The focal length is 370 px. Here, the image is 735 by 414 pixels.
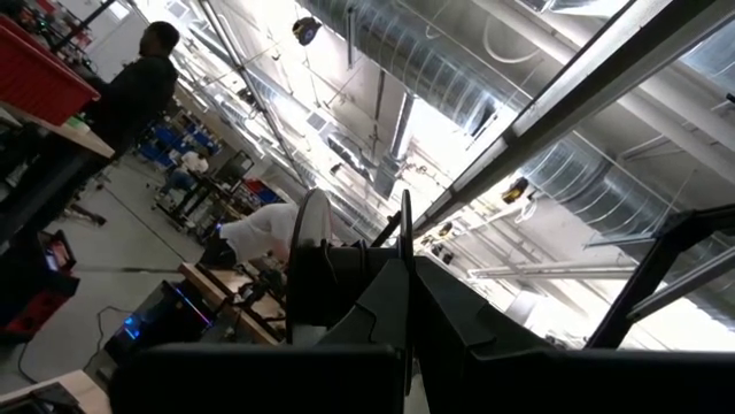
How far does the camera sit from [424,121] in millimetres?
3687

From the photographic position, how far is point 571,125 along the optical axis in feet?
5.071

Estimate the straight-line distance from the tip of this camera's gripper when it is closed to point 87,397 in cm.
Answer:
93.0

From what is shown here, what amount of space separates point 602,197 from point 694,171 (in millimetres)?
509

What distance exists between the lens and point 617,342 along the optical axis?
26.12 inches

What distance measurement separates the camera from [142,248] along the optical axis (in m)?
3.998

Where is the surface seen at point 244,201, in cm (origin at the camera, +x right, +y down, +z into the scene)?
(-192.6, -12.5, 569.3)

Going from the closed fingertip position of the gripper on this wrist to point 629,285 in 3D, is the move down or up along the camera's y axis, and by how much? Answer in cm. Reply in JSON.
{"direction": "down", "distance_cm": 12.4}

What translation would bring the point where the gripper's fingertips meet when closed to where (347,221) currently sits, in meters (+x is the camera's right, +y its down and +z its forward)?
(-0.356, 0.156, 5.650)

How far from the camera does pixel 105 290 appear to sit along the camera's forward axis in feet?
9.107

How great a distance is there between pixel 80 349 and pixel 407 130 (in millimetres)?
3256

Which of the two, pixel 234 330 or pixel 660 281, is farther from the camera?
pixel 234 330

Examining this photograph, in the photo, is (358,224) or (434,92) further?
(358,224)

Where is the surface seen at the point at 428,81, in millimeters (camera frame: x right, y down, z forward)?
(422, -919, 2652)

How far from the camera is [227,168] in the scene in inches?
228.20

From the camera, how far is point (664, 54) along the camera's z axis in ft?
3.365

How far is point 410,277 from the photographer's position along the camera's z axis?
0.090 m

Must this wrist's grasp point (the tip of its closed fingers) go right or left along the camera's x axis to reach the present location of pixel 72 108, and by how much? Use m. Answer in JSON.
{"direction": "left", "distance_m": 1.189}

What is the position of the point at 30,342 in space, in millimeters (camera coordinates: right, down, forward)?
(-1707, 664, 1854)

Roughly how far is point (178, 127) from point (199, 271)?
450.8 cm

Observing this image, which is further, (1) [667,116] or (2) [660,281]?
(1) [667,116]

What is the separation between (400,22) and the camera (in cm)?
257.4

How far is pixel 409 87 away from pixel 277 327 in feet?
6.433

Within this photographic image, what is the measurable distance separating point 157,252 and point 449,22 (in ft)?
12.735

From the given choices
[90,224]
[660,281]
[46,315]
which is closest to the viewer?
[660,281]

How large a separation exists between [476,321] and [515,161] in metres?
2.143

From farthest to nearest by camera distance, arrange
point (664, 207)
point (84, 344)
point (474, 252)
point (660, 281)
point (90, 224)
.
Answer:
point (474, 252), point (90, 224), point (664, 207), point (84, 344), point (660, 281)
